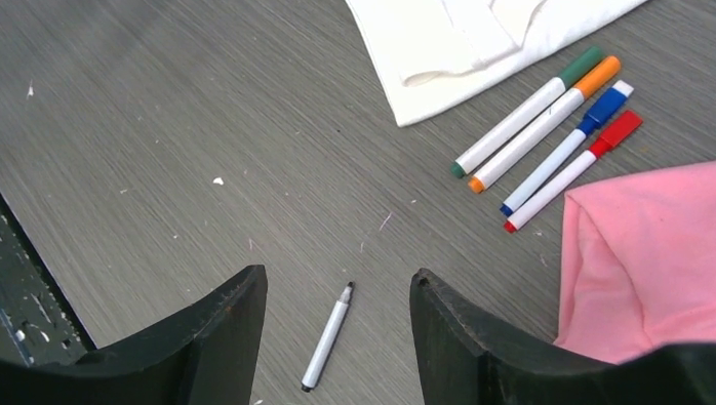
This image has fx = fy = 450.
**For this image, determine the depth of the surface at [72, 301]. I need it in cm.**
40.6 cm.

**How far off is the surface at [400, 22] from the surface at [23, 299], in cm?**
44.2 cm.

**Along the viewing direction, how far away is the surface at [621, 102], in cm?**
28.4 cm.

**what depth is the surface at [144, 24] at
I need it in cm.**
44.2 cm.

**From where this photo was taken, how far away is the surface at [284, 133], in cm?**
36.8 cm.

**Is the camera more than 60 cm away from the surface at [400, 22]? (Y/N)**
N.

